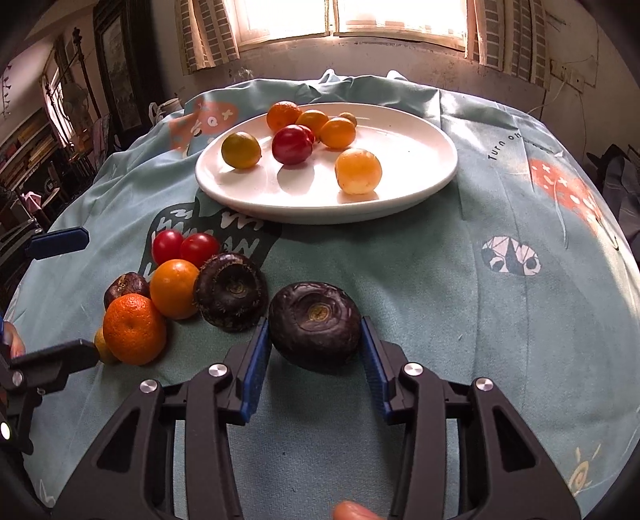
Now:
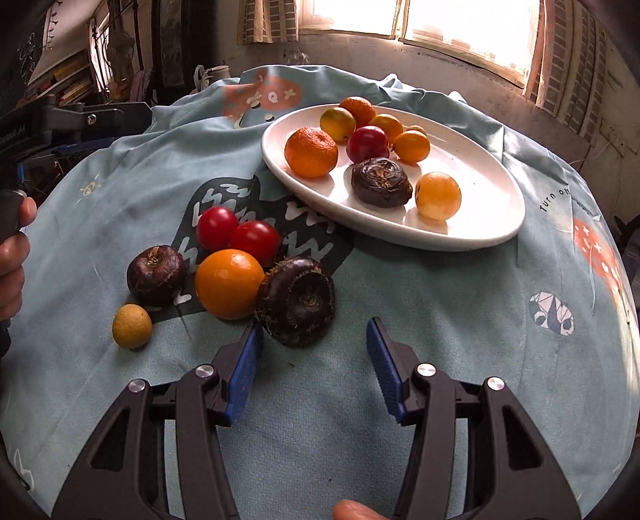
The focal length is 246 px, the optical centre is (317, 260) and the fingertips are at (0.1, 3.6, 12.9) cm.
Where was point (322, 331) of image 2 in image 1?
[255, 314]
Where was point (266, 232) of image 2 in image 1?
[206, 241]
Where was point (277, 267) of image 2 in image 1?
[205, 265]
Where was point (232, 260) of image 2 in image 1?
[173, 267]
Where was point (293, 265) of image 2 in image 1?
[217, 260]
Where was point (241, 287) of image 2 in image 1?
[182, 288]
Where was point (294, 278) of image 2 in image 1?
[217, 270]
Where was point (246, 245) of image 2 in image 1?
[189, 255]
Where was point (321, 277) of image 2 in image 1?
[242, 267]
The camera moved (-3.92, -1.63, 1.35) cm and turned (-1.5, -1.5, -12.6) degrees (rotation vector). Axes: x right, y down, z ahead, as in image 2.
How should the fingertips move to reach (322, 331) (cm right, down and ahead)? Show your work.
Match in image 1: (255, 314)
Lens distortion: small
Corrected for the turn = (255, 314) rotated by (1.5, 1.5, 12.6) degrees = (253, 293)
Parallax in x = 253 - 322 = -69 px
Pixels from centre = 253 - 317 = -64 px
Depth = (focal length * move right - pixels from centre * move ahead) / parallax = (246 * (-3.92) - (-64) * 1.35) / (-69) = (-964.32 - (-86.4)) / (-69) = -877.92 / (-69) = 12.7 cm
Right of the camera = (x - centre x) * depth / focal length = (322 - 317) * 12.7 / 246 = 0.3 cm
Down from the camera = (y - centre y) * depth / focal length = (331 - 260) * 12.7 / 246 = 3.7 cm
Offset = (right, down, depth) - fingertips = (0.3, 3.7, 12.7) - (0.1, 3.6, 12.9) = (0.2, 0.1, -0.2) cm
Would the fingertips close on that exact spot? yes
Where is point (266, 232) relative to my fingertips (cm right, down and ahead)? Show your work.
Match in image 1: (206, 241)
Lens distortion: too large to triangulate
Depth by eye ~ 14.0 cm
Right of the camera = (x - centre x) * depth / focal length = (266 - 317) * 14.0 / 246 = -2.9 cm
Down from the camera = (y - centre y) * depth / focal length = (232 - 260) * 14.0 / 246 = -1.6 cm
Offset = (right, down, depth) - fingertips = (-2.9, -1.6, 14.0) - (0.1, 3.6, 12.9) = (-3.0, -5.2, 1.1) cm
Would the fingertips close on that exact spot? no
